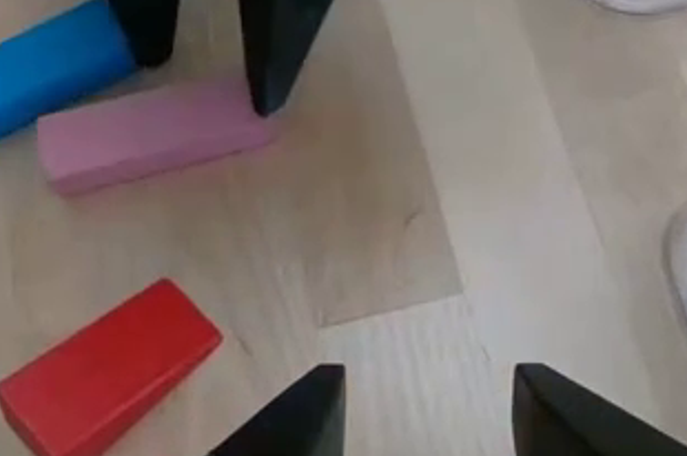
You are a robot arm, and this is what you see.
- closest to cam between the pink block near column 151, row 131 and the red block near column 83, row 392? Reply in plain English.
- Comparing how far the pink block near column 151, row 131 and the red block near column 83, row 392 are from the camera, the nearer is the red block.
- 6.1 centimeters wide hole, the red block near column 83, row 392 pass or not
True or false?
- True.
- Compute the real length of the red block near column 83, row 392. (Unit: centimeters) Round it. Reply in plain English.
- From one end to the other, the red block near column 83, row 392 is roughly 6 centimeters.
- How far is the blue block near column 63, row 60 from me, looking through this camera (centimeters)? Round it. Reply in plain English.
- The blue block near column 63, row 60 sits 24 centimeters from the camera.
